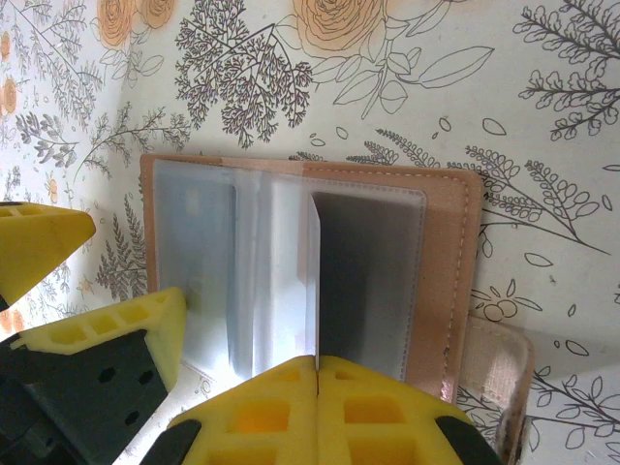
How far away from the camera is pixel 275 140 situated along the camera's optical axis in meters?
0.146

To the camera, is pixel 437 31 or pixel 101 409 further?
pixel 101 409

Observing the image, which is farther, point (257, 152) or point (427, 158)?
point (257, 152)

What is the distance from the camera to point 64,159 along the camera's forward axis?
0.850 feet

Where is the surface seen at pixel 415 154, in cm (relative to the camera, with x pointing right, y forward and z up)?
(3.1, 11.5, 2.4)

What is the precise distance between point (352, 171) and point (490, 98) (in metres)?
0.046

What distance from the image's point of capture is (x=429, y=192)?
0.110 meters

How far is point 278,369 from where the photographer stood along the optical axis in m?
0.083

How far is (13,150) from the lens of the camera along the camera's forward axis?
31.6 cm

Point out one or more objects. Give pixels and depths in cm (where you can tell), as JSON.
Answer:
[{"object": "open brown leather-like card holder", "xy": [448, 272], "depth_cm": 10.9}, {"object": "clear sleeve", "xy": [312, 292]}]

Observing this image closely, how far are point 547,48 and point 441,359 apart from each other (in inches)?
3.46

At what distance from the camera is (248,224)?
6.19 inches

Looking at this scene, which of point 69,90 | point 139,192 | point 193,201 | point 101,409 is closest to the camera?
point 101,409

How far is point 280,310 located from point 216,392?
6.5cm

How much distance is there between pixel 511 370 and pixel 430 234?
1.70 inches

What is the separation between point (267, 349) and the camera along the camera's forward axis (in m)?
0.159

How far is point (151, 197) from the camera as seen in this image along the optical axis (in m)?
0.195

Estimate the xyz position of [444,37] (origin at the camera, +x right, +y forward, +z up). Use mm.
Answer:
(37, 106, 55)
